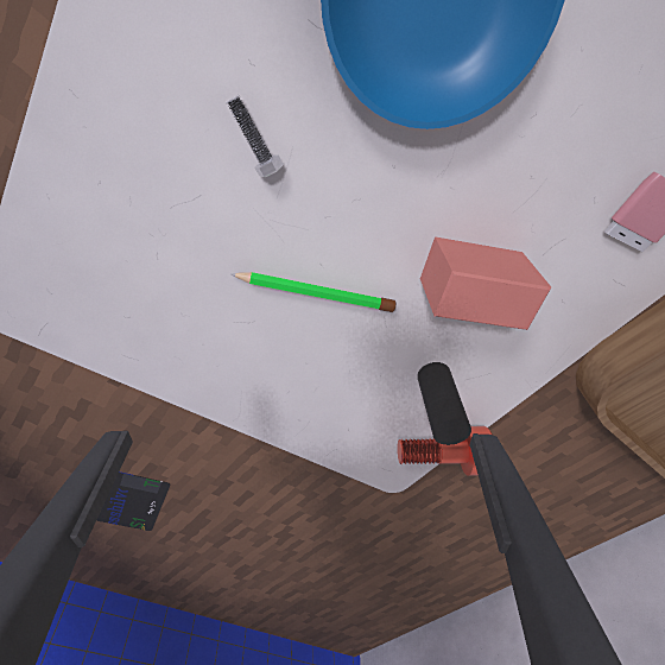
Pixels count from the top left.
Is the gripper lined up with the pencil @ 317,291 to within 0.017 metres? No.
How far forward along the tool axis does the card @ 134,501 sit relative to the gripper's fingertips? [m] 0.136 metres.
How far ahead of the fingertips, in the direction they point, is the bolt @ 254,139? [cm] 14.0 centimetres.
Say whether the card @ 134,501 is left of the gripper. Yes.
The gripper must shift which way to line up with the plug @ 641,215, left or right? Right.
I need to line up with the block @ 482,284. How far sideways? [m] 0.087 metres to the right.
